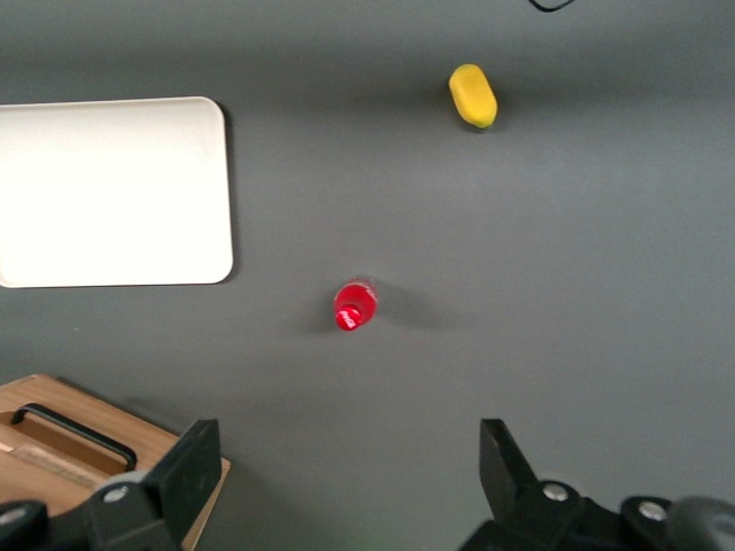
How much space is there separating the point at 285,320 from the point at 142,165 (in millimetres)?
312

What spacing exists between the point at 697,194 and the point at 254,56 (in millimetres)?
665

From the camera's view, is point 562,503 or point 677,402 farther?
point 677,402

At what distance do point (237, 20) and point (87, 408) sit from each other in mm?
613

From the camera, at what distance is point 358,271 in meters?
0.659

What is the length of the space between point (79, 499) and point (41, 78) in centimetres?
58.4

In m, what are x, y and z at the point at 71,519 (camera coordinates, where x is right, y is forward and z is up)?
(-0.069, 0.101, -0.056)

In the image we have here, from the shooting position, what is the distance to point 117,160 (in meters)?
0.651

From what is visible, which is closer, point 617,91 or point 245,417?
point 617,91

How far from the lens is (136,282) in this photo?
2.204ft

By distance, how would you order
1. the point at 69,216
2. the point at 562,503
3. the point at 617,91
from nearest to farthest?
the point at 562,503, the point at 617,91, the point at 69,216

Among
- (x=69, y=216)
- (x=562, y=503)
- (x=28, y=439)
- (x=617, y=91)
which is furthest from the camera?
(x=69, y=216)

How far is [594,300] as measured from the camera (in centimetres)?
65.0

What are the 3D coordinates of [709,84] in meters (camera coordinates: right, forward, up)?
(0.467, 0.610, 0.267)

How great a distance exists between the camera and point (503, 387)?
0.671 meters

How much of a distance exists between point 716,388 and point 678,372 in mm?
63

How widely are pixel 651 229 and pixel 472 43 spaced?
0.370 meters

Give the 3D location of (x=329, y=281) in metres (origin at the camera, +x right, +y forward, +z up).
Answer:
(-0.066, 0.663, -0.009)

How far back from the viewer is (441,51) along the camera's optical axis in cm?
61.8

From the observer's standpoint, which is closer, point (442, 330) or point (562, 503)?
point (562, 503)

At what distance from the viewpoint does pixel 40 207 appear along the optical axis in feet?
2.177

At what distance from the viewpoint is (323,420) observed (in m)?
0.689

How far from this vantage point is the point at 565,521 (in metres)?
0.086
